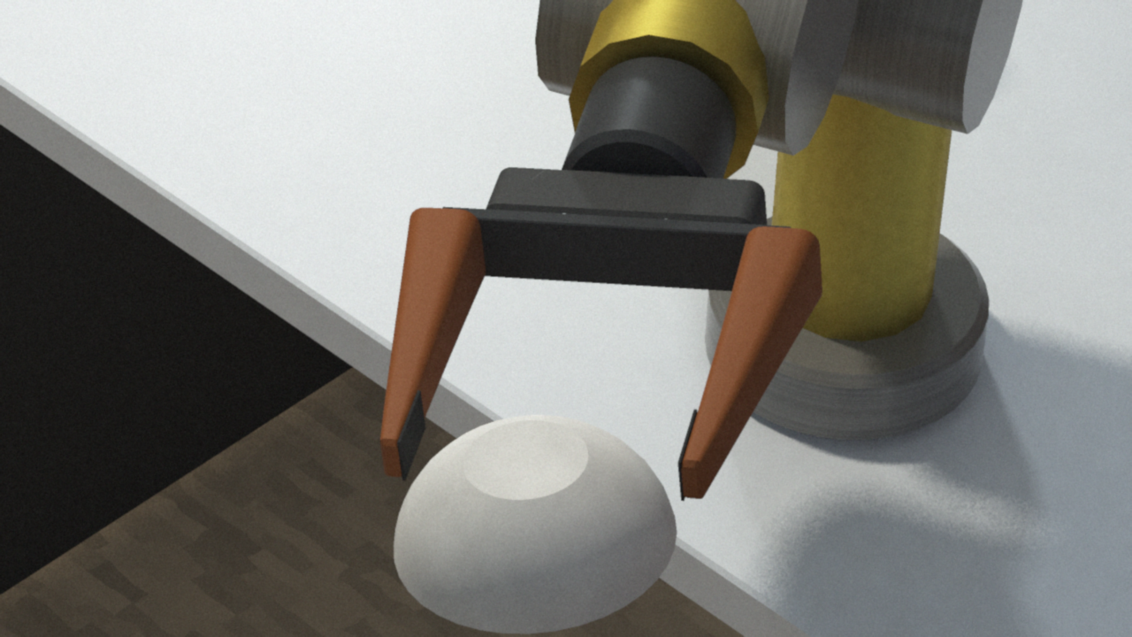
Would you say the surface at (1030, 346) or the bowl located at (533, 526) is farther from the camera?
the surface at (1030, 346)
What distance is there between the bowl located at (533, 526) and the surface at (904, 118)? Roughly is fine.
roughly 0.4m
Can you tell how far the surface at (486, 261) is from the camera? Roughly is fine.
roughly 1.3m
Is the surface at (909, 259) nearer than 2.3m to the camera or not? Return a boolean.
true
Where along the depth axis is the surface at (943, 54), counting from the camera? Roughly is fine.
roughly 1.4m
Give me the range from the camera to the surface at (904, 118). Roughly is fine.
roughly 1.5m
